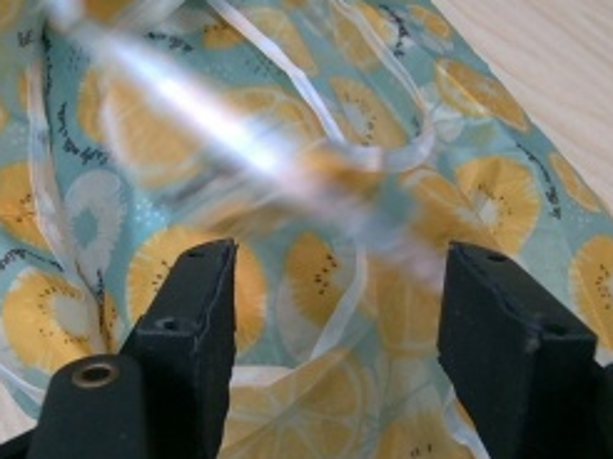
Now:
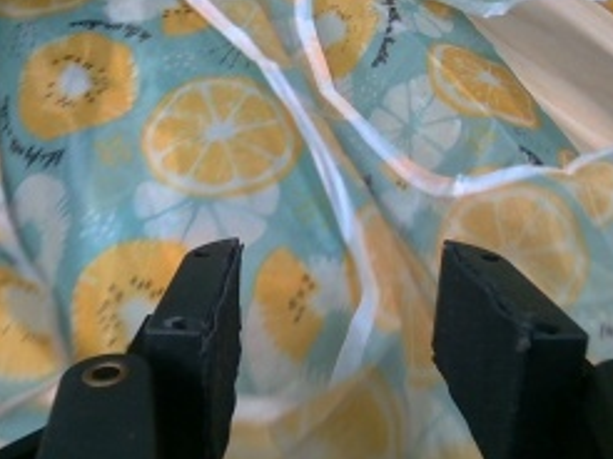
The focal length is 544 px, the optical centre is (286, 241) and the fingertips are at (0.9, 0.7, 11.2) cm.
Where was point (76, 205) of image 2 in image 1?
[127, 197]
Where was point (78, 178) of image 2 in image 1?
[129, 174]
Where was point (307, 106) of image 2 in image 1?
[331, 107]
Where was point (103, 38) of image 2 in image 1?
[150, 48]
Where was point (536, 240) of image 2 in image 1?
[522, 230]
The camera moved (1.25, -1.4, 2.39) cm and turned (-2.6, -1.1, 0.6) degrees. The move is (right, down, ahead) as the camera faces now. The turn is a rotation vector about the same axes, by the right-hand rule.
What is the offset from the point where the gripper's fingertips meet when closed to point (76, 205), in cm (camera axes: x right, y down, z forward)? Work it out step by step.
In image 1: (127, 197)
Lens distortion: small
Without the rotation = (127, 197) rotated by (2.6, 1.1, -0.6) degrees = (137, 174)
Parallax in x = 137 − 76 = 61 px
Pixels from centre = 137 − 286 = -149 px
Depth = (focal length × move right − pixels from centre × move ahead) / parallax = (544 × 1.25 − (-149) × 2.39) / 61 = (680 − (-356.11)) / 61 = 1036.11 / 61 = 17.0 cm
Right of the camera = (x − centre x) × depth / focal length = (76 − 286) × 17.0 / 544 = -6.6 cm
Down from the camera = (y − centre y) × depth / focal length = (205 − 241) × 17.0 / 544 = -1.1 cm
From the fingertips = (right, down, depth) − fingertips = (-6.6, -1.1, 17.0) − (0.9, 0.7, 11.2) = (-7.5, -1.8, 5.8) cm
Between the fingers? no
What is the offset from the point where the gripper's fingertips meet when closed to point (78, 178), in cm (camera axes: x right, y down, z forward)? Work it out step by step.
In image 1: (129, 174)
Lens distortion: small
Without the rotation = (129, 174) rotated by (2.6, 1.1, -0.6) degrees = (138, 151)
Parallax in x = 138 − 78 = 60 px
Pixels from centre = 138 − 286 = -148 px
Depth = (focal length × move right − pixels from centre × move ahead) / parallax = (544 × 1.25 − (-148) × 2.39) / 60 = (680 − (-353.72)) / 60 = 1033.72 / 60 = 17.2 cm
Right of the camera = (x − centre x) × depth / focal length = (78 − 286) × 17.2 / 544 = -6.6 cm
Down from the camera = (y − centre y) × depth / focal length = (178 − 241) × 17.2 / 544 = -2.0 cm
From the fingertips = (right, down, depth) − fingertips = (-6.6, -2.0, 17.2) − (0.9, 0.7, 11.2) = (-7.5, -2.7, 6.0) cm
Between the fingers? no
